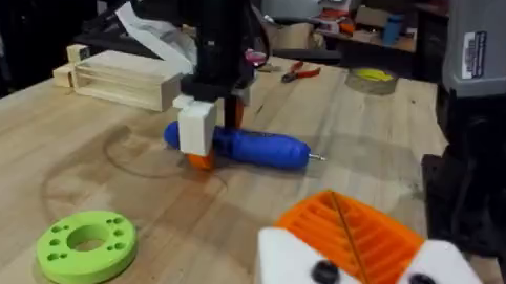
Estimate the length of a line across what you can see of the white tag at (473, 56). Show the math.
True size ≈ 4.4 cm
Edge pixels: (472, 78), (475, 31)
Apparent size = √((475 - 472)² + (78 - 31)²) = 47 px
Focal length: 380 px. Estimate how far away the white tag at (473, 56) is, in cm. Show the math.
Depth = focal length × true size / apparent size = 380 × 4.4 / 47 = 35.6 cm
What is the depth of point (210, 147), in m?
0.491
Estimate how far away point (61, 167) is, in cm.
49.9
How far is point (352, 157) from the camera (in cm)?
57.1
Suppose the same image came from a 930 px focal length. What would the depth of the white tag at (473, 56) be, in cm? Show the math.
Depth = focal length × true size / apparent size = 930 × 4.4 / 47 = 87.1 cm
